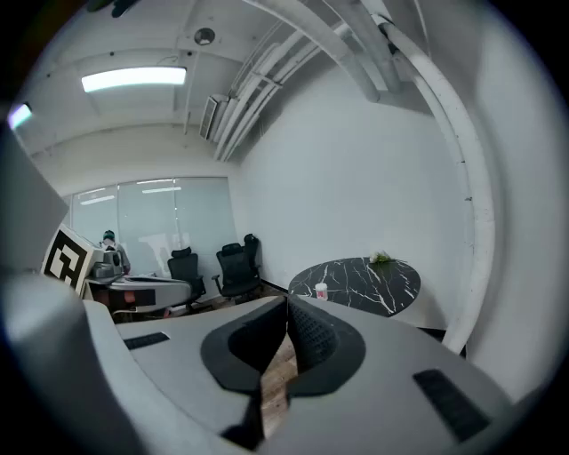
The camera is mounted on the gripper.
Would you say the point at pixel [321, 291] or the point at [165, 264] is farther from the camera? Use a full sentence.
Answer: Comparing how far the point at pixel [321, 291] and the point at [165, 264] are from the camera, the farther is the point at [165, 264].
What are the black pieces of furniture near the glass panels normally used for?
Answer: They are office chairs, normally used for sitting on while working at a desk.
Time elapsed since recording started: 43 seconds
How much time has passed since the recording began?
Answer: 43 seconds have passed since the recording began.
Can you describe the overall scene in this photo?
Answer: This is a wide-angle view of an office-like room with white walls, exposed ceiling pipes and a bright ceiling light. A dark marble-patterned table stands near the wall with a small red and white item and something green on it, and black office chairs sit near glass panels. The grey body and black jaws of a gripper fill the foreground.
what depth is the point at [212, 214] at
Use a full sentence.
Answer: The distance between the lens and the point at [212, 214] is 266 centimeters.
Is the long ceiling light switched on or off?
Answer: Switched on
